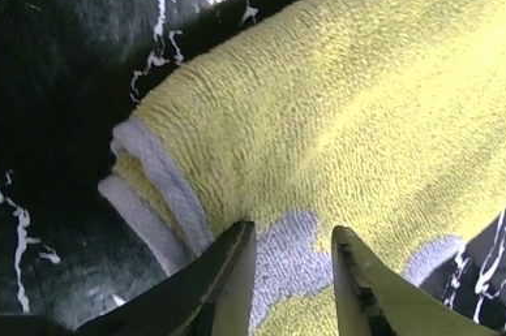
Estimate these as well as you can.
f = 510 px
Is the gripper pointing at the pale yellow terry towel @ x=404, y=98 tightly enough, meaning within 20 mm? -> No.
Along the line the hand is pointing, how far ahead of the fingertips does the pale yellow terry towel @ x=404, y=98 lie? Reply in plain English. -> About 38 mm.
